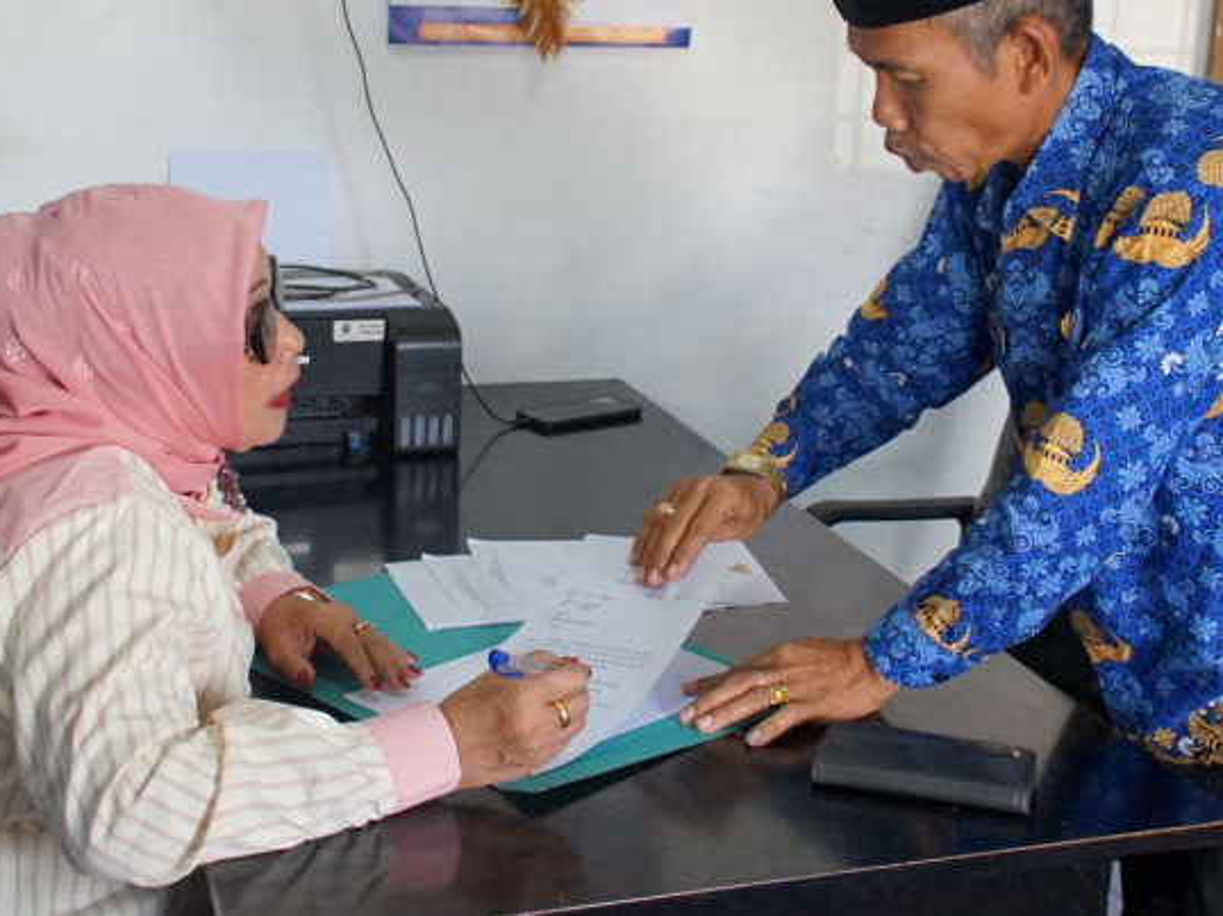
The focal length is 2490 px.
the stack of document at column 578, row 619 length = 0.3 metres
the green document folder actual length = 0.4 metres
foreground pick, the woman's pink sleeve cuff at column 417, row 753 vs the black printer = The woman's pink sleeve cuff
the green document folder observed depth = 2.1 metres
